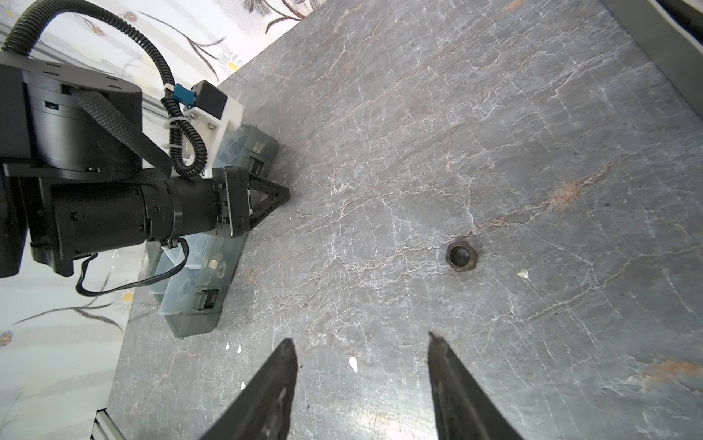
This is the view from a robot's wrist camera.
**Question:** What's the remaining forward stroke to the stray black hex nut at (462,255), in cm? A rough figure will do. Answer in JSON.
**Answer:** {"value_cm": 10}

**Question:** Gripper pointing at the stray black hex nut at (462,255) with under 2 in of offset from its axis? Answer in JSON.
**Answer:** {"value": false}

